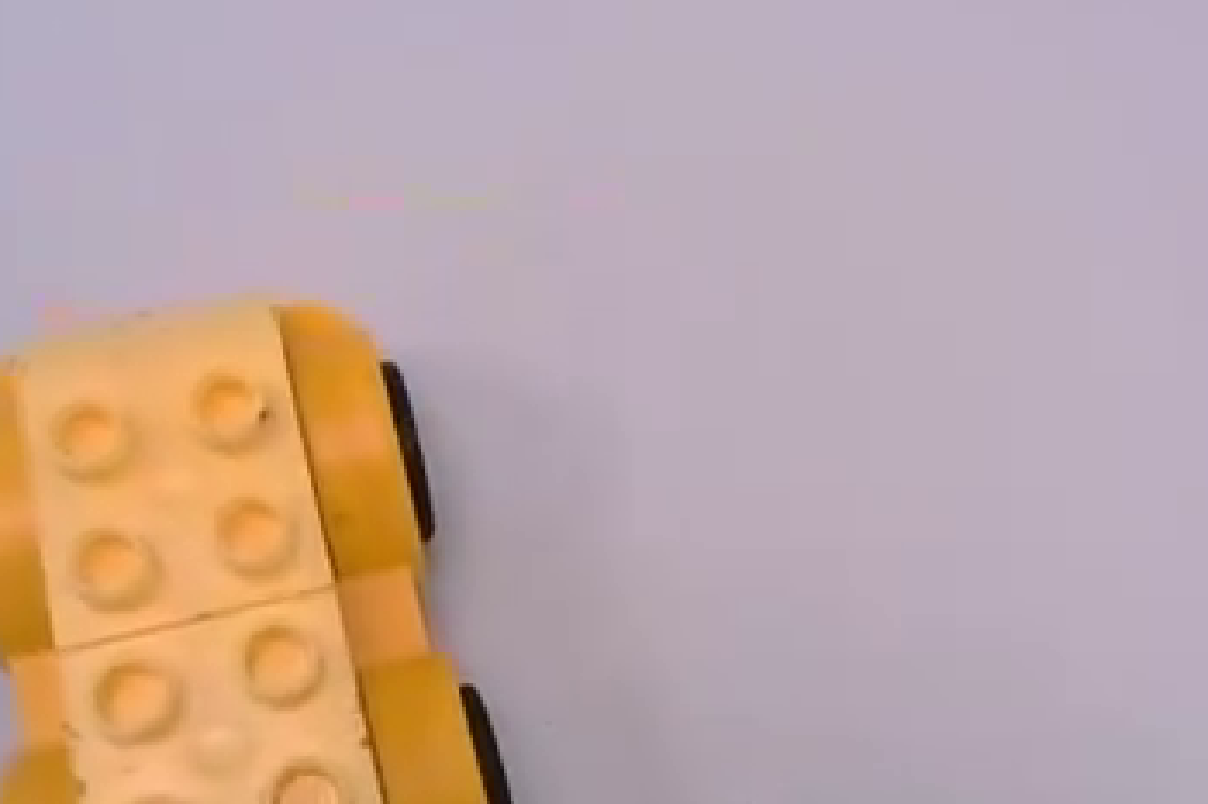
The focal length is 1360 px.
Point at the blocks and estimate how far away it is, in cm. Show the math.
Position in the image: (205, 553)
Endpoints: (16, 733), (431, 626)
Apparent size = sqrt((431 - 16)^2 + (733 - 626)^2) = 429 px
Real size ≈ 5.2 cm
Depth = focal length * real size / apparent size = 1360 * 5.2 / 429 = 16.5 cm
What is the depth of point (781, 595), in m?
0.208
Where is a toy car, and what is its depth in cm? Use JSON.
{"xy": [364, 436], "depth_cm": 17.3}
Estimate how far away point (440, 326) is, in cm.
21.6
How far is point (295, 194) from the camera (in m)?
0.220
